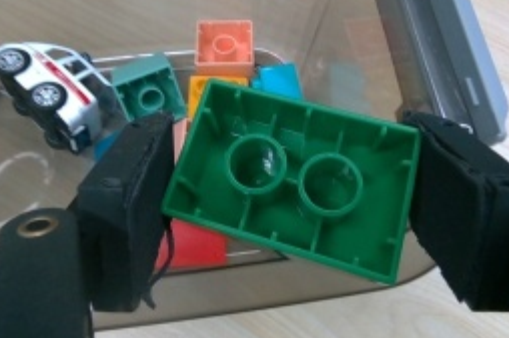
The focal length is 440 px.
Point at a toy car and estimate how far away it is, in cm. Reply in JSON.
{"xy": [57, 89], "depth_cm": 20.9}
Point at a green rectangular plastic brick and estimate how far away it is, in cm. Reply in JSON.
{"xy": [323, 181], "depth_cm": 8.8}
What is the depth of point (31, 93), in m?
0.21
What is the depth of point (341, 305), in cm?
21.7
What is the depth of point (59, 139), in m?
0.22
